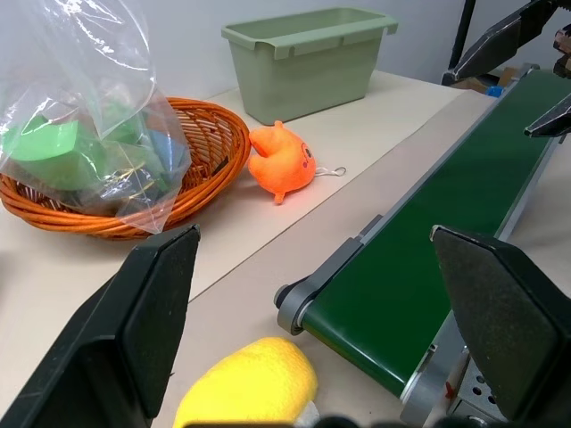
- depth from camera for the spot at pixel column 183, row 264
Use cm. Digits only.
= 9
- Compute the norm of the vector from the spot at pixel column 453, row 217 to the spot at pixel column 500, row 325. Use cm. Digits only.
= 26
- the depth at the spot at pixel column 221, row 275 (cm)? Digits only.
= 35
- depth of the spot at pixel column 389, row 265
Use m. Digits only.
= 0.27
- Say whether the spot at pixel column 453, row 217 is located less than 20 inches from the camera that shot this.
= yes
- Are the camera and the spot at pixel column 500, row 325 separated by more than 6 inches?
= no
